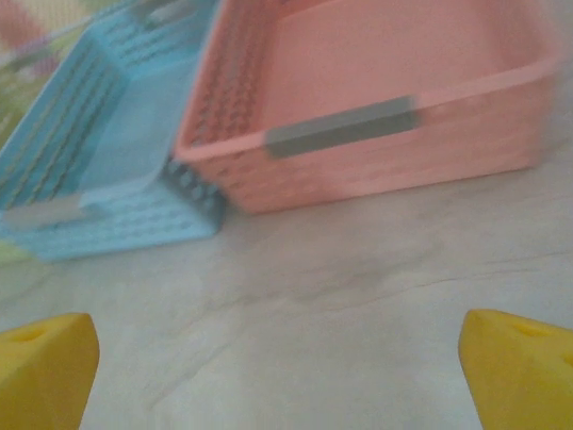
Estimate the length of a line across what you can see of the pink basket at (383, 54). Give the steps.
Actual size ~ 21.3 cm
Opposite edges: (196, 81), (549, 22)
Size in the image = sqrt((549 - 196)**2 + (81 - 22)**2) = 358 px
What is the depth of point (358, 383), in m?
0.21
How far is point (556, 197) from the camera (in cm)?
22.5
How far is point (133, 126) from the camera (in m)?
0.47
